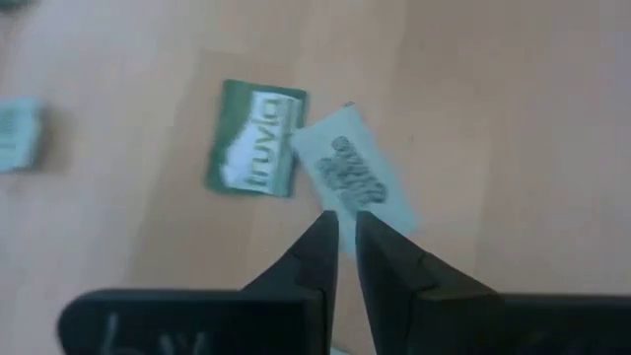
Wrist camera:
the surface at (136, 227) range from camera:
141 mm.
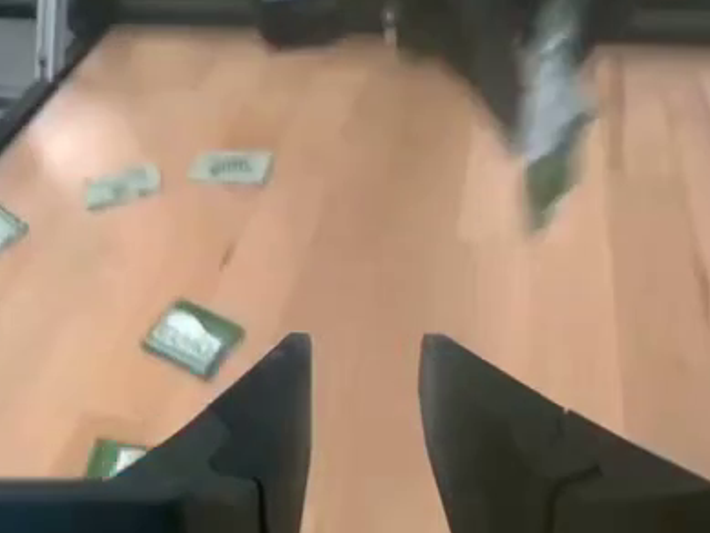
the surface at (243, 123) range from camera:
490 mm.
